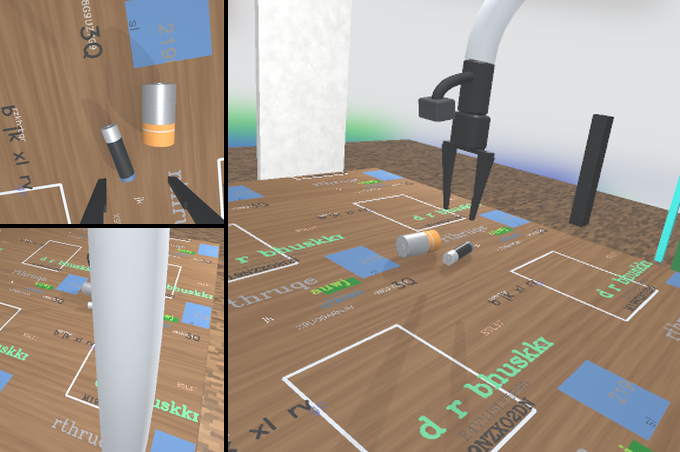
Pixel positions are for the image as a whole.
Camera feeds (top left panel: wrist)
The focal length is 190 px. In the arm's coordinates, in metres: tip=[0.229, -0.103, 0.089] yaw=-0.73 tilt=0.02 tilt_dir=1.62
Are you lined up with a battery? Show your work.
Battery: pixel (118, 152)
Where the gripper would land: (128, 149)
Offset right in the image ≈ -0.013 m
Offset up in the image ≈ 0.004 m
Image right, in the arm's axes = (cos(yaw), sin(yaw)) = (cos(-0.73), sin(-0.73)) = (0.745, -0.667)
Image up, in the arm's axes = (-sin(yaw), cos(yaw)) = (0.667, 0.745)
Move = offset right · image right + offset up · image up = -0.013 · (0.745, -0.667) + 0.004 · (0.667, 0.745) = (-0.007, 0.012) m
Target = tip + move = (0.229, -0.103) + (-0.007, 0.012) = (0.222, -0.091) m
Distance to move = √((-0.007)² + 0.012²) = 0.014 m
Lined up (within 0.02 m)? 0.014 < 0.02, so yes
